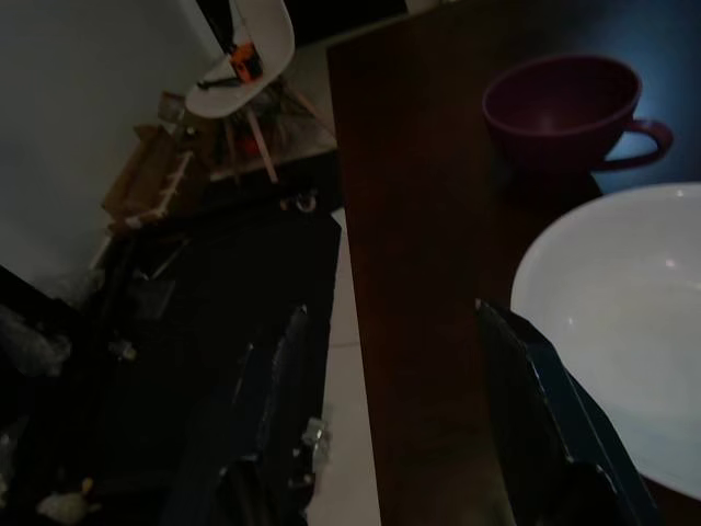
Depth difference? the surface at 333,445 vs. the plate at 613,329. (in mm) -> 622 millimetres farther.
Of the surface at 338,462 and the surface at 244,459, which has the smaller depth? -> The surface at 244,459 is closest.
Which sits closer to the camera, the surface at 618,328 or the surface at 257,446, in this frame? -> Closer: the surface at 257,446
camera to the surface at 535,301 distance pls
(in mm) -> Approximately 221 millimetres.
